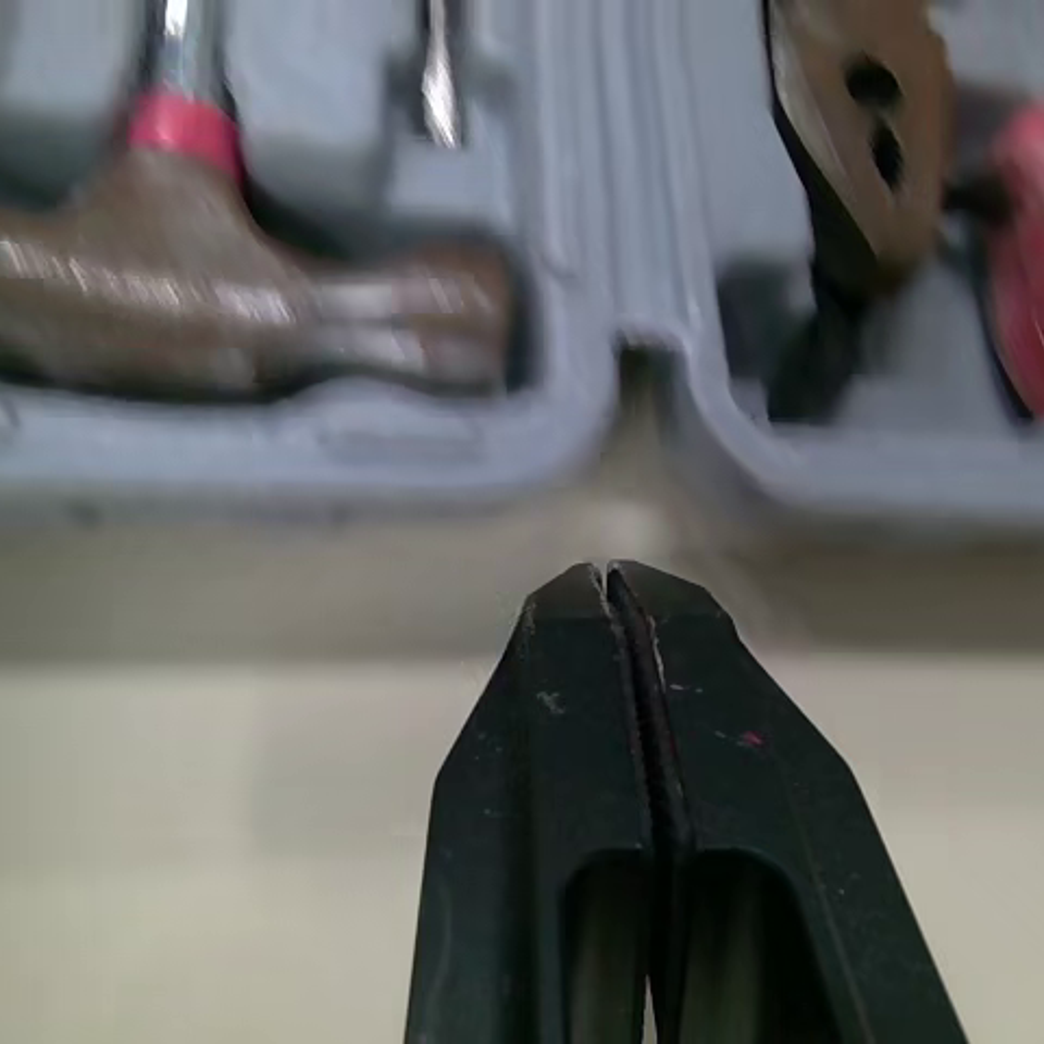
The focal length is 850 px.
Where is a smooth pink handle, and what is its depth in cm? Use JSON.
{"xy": [170, 125], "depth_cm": 8.9}
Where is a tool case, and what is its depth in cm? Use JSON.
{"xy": [625, 162], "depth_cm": 9.7}
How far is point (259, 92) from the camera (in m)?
0.093
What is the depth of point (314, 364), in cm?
8.4
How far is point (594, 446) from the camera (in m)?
0.084
